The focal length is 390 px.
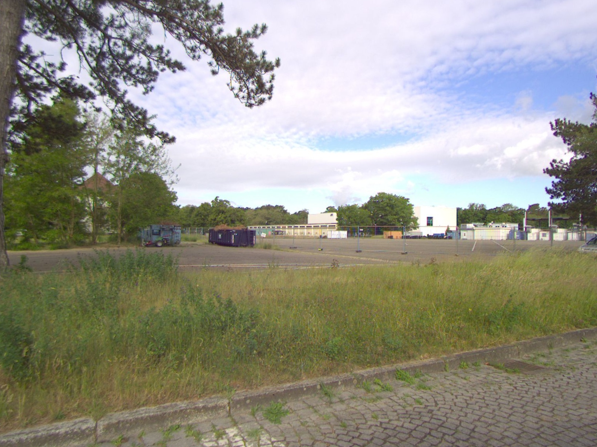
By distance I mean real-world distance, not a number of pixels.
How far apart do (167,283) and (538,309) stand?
6672 mm

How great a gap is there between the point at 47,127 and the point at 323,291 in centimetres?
1136

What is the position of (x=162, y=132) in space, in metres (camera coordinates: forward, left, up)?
(13.11, 4.69, 3.01)

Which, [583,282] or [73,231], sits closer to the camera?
[583,282]

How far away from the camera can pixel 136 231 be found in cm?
3231

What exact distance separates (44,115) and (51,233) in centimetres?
1381

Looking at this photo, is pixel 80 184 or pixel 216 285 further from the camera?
pixel 80 184

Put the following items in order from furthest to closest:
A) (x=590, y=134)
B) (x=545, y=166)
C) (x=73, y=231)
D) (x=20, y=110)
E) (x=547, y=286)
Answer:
(x=545, y=166), (x=73, y=231), (x=590, y=134), (x=20, y=110), (x=547, y=286)

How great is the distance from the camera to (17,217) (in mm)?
24146

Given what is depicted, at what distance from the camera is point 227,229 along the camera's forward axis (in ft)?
117

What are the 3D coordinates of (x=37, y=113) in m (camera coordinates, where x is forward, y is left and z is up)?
(11.76, 8.17, 3.32)

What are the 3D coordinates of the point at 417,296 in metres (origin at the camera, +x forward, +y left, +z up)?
(7.45, -2.26, -1.35)

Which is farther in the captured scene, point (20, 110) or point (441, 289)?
point (20, 110)

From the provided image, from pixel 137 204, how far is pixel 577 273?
24247 mm

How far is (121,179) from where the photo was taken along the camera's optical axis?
29.2 m

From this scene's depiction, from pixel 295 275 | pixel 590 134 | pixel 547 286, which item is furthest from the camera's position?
pixel 590 134

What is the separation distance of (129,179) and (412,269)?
23824mm

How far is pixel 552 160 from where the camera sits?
3022 cm

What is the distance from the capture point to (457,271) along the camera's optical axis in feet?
32.7

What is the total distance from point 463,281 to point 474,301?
218cm

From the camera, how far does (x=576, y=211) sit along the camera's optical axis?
100 ft

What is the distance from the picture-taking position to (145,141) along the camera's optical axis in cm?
2878

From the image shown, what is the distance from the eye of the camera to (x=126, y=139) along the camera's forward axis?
2799 cm
